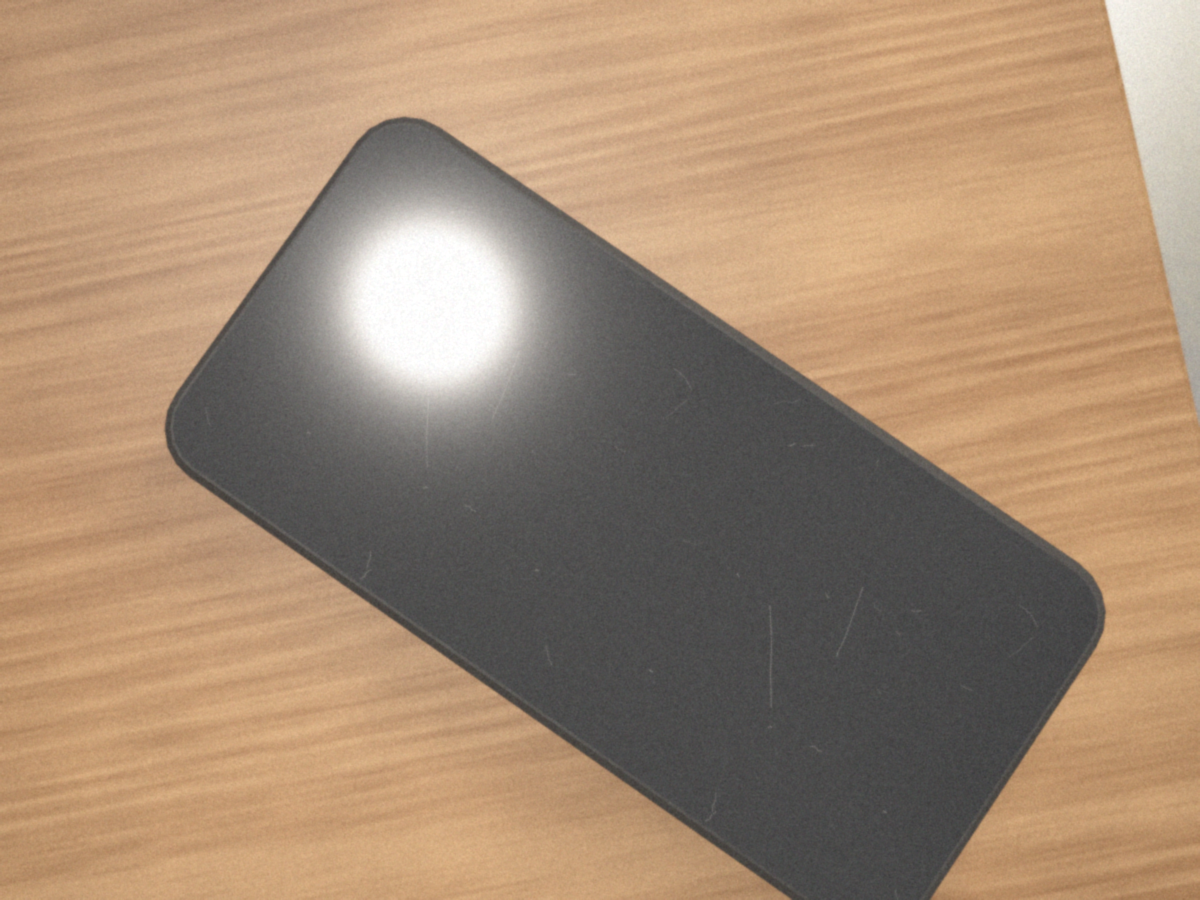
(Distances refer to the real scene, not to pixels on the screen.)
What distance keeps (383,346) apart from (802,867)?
0.11 m

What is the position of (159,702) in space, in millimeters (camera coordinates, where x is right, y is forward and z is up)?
(-75, 209, -43)

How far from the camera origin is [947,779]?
7.86 inches

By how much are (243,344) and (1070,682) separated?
14.8cm

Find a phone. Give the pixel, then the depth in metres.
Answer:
(635, 522), 0.202 metres

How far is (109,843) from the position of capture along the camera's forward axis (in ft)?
0.68

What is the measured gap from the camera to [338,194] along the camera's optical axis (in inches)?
8.11

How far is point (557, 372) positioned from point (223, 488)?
59 mm

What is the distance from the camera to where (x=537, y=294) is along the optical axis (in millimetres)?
205

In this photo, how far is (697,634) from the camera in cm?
20.1

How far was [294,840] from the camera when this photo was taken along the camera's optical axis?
20.7 centimetres

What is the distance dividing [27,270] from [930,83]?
16.2 centimetres

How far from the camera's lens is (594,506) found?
20.3 centimetres

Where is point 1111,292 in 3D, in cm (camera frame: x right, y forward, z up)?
(8.9, 21.3, 2.7)

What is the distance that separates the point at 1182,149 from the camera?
1.12 meters
